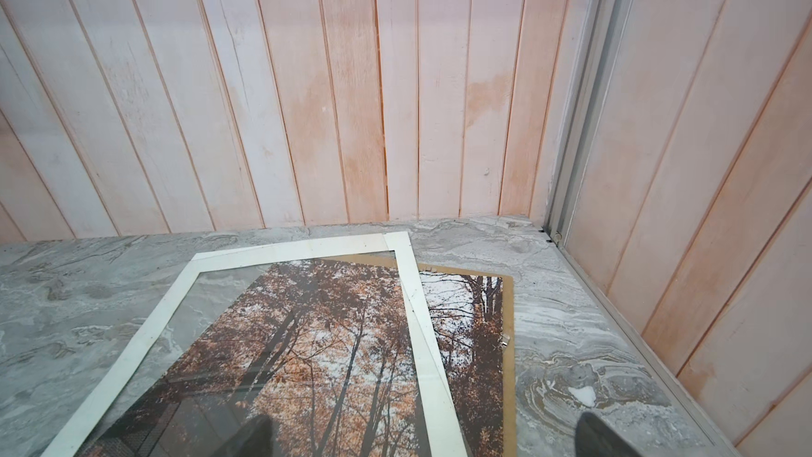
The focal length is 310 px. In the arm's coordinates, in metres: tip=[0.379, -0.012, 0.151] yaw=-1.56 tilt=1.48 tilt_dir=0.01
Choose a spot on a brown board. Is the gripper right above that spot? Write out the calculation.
Brown board: pixel (507, 366)
Spot straight below the gripper: below the image
Offset right in the image ≈ 0.077 m
Offset up in the image ≈ 0.135 m
Image right, in the arm's axes = (cos(yaw), sin(yaw)) = (cos(-1.56), sin(-1.56)) = (0.011, -1.000)
Image up, in the arm's axes = (-sin(yaw), cos(yaw)) = (1.000, 0.011)
Move = offset right × image right + offset up × image up = 0.077 × (0.011, -1.000) + 0.135 × (1.000, 0.011) = (0.136, -0.076) m
New position = tip + move = (0.379, -0.012) + (0.136, -0.076) = (0.515, -0.088) m
Length of the move = √(0.136² + (-0.076)²) = 0.156 m
Lined up (within 0.02 m)? 0.156 ≥ 0.02, so no
